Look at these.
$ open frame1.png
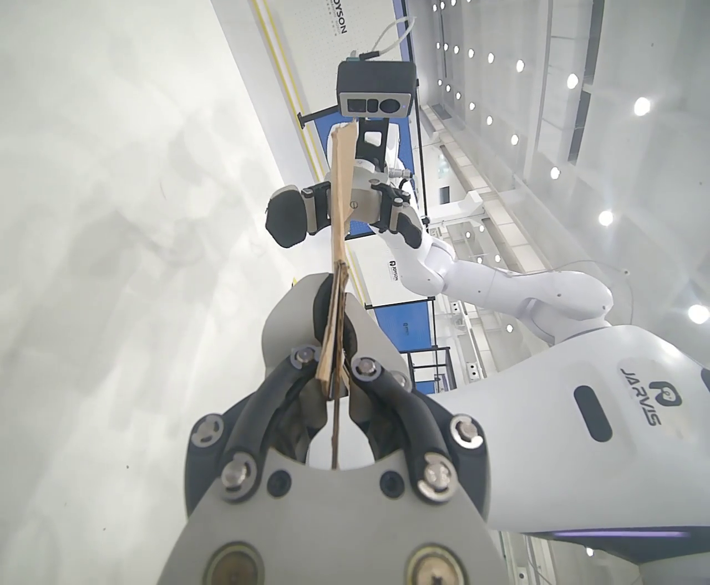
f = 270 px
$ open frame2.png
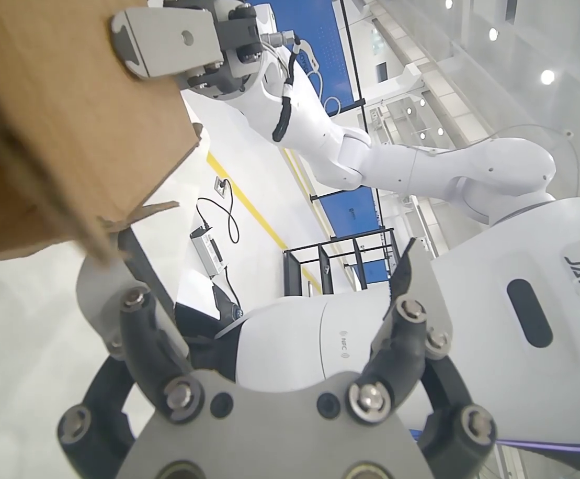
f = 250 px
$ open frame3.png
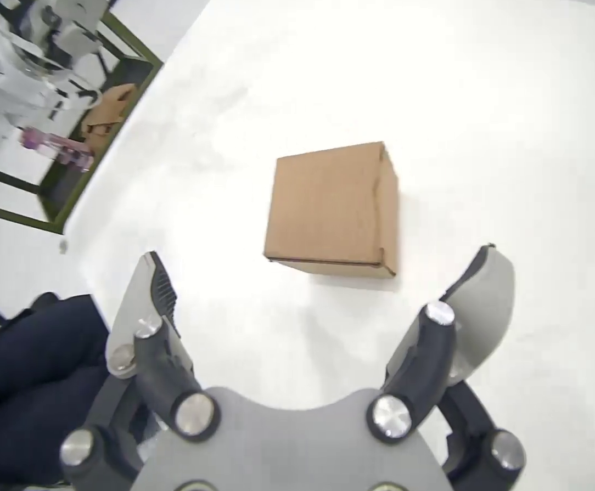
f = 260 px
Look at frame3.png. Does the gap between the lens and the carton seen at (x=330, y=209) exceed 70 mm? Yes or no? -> yes
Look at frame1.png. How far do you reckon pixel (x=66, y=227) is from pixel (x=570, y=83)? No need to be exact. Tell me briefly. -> Just about 5848 mm.
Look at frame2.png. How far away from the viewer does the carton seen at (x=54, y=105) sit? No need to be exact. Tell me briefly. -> Depth: 50 mm.
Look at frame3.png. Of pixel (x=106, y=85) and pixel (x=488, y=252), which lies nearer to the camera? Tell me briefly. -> pixel (x=488, y=252)
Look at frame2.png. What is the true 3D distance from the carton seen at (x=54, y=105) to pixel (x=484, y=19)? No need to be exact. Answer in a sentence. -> My estimate is 5851 mm.
